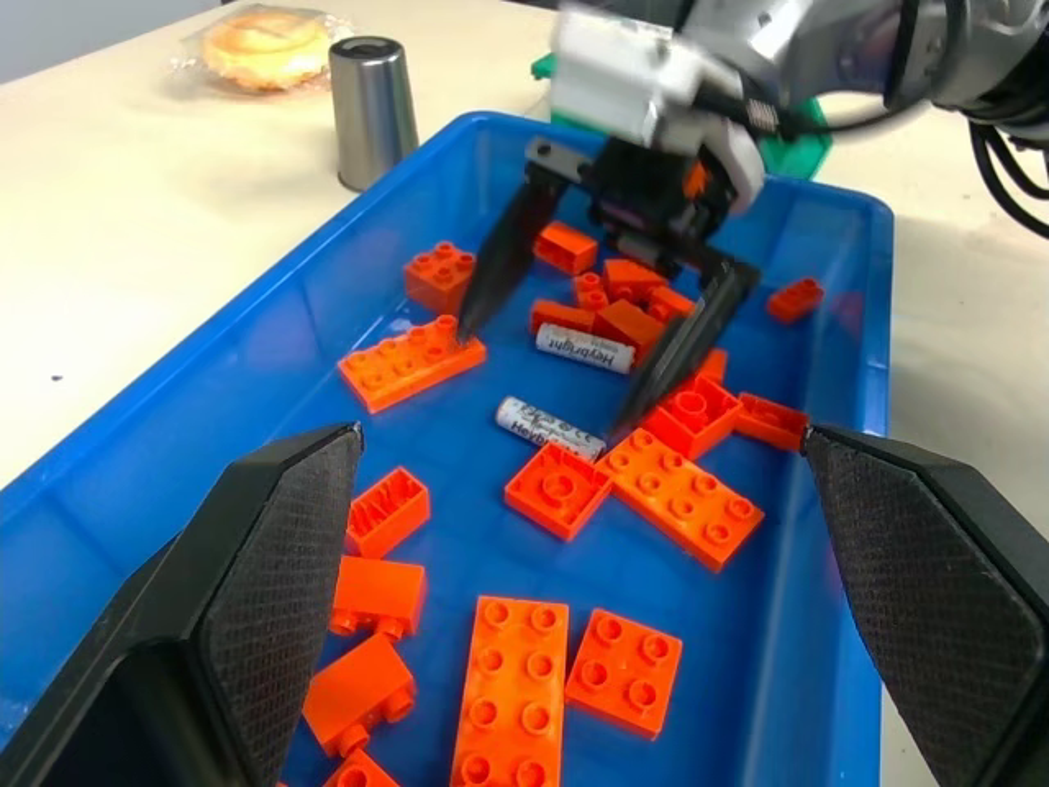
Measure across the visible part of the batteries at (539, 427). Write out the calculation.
Physical span ≈ 4.7 cm
Opposite edges: (498, 407), (597, 457)
Span in the image = √((597 - 498)² + (457 - 407)²) = 111 px
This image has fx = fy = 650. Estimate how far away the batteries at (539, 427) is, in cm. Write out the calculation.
Depth = focal length · physical span / span in the image = 650 · 4.7 / 111 = 27.5 cm
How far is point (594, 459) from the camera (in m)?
0.254
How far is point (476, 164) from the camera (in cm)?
37.5
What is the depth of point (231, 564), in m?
0.061
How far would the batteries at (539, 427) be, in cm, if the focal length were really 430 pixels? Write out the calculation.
Depth = focal length · physical span / span in the image = 430 · 4.7 / 111 = 18.2 cm
